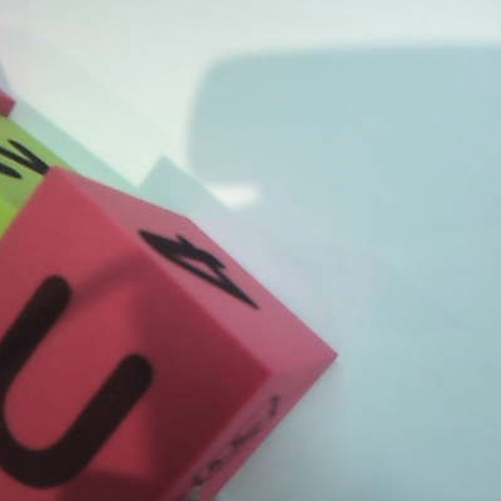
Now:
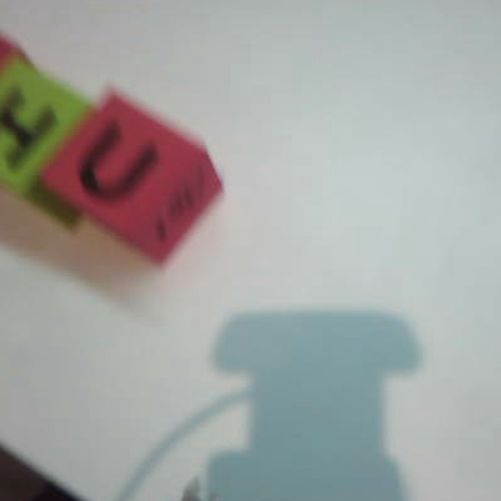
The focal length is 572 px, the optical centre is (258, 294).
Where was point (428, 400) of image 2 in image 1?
out of view
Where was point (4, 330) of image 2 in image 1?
out of view
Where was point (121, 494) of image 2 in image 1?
out of view
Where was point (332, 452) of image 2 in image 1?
out of view
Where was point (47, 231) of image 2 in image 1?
hidden
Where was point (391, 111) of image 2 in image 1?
out of view
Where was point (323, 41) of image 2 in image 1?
out of view
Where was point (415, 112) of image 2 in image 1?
out of view
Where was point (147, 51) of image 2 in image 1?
out of view
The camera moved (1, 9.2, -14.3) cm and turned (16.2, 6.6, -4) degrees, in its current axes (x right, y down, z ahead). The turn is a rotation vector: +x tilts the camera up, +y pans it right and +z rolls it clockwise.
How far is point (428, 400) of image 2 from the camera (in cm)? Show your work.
In image 1: out of view, so can't triangulate
Estimated depth ≈ 23.6 cm
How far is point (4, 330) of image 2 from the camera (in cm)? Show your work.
In image 1: out of view, so can't triangulate
Estimated depth ≈ 27.2 cm
